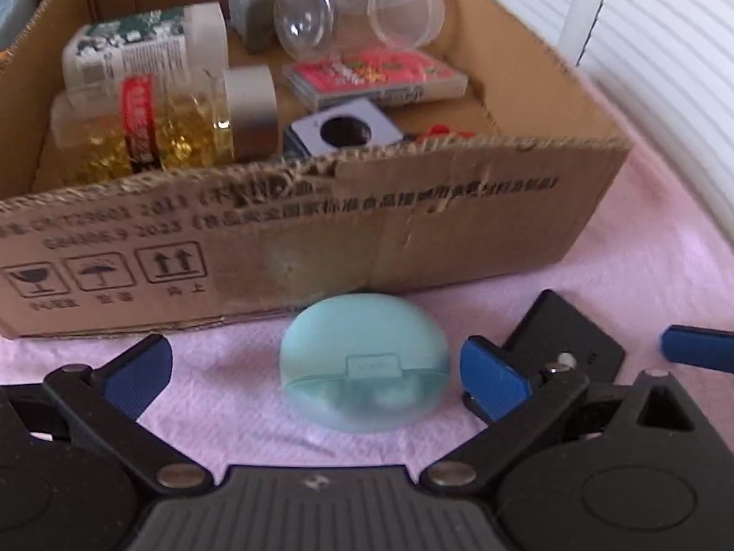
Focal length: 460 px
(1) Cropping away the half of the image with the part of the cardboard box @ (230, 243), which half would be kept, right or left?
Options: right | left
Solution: right
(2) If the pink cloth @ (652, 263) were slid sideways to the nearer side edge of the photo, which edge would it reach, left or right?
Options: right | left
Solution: right
